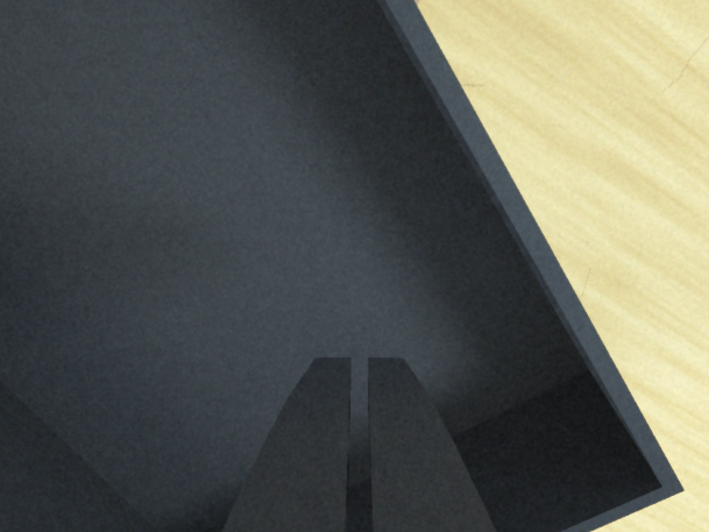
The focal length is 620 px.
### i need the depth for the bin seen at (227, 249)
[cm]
19.5 cm.

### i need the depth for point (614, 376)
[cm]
15.2 cm.

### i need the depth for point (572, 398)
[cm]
21.0 cm.

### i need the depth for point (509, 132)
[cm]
18.4 cm.

